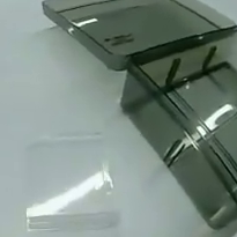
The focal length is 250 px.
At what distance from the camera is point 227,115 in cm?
19.5

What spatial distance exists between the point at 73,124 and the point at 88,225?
0.226ft

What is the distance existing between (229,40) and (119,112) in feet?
0.46

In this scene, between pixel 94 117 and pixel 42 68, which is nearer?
pixel 94 117

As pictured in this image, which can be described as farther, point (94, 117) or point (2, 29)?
point (2, 29)

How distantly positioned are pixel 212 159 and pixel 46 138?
102 mm

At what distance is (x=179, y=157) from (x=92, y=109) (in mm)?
70

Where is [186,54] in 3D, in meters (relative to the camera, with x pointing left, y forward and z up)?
(-0.056, 0.188, 0.052)

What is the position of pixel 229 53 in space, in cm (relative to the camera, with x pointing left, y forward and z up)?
(-11.7, 22.9, 6.9)

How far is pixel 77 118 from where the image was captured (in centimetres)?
16.6

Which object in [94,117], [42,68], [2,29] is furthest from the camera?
[2,29]

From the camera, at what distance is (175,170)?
153 mm

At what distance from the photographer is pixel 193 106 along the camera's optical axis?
0.631 ft

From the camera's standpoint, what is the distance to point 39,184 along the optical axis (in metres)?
0.13

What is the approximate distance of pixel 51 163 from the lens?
0.14 metres

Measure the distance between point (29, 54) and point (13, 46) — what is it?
2.1cm

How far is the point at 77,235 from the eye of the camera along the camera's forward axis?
121 mm

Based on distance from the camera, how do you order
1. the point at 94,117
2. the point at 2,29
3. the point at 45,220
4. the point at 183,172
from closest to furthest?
1. the point at 45,220
2. the point at 183,172
3. the point at 94,117
4. the point at 2,29

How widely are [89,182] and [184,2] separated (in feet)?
0.75

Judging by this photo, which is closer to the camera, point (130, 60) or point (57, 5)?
point (130, 60)

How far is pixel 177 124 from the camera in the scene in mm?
128

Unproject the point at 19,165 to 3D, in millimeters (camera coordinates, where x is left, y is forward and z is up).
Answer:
(61, 138, -28)

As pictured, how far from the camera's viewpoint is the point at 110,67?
0.526ft
